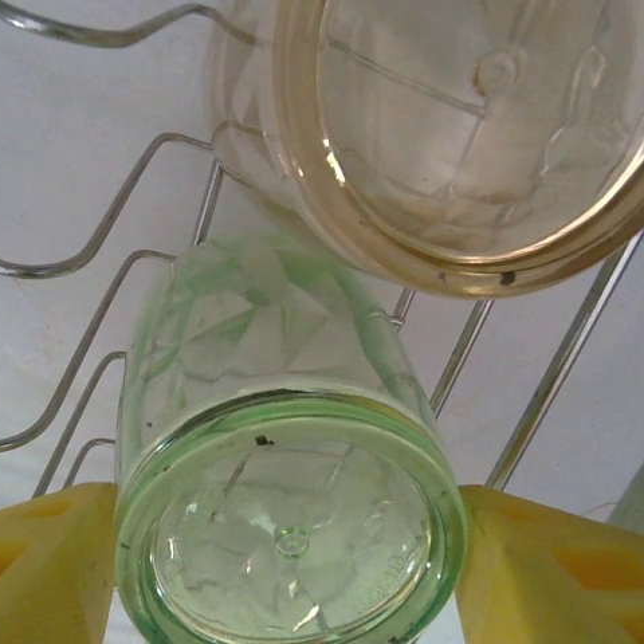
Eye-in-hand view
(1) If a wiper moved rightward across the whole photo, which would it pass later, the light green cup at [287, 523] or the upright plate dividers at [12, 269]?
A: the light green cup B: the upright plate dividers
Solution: A
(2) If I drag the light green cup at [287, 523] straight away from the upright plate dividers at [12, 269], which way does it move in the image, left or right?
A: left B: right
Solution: B
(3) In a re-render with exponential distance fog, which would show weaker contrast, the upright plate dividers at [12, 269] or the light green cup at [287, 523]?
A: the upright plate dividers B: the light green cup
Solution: A
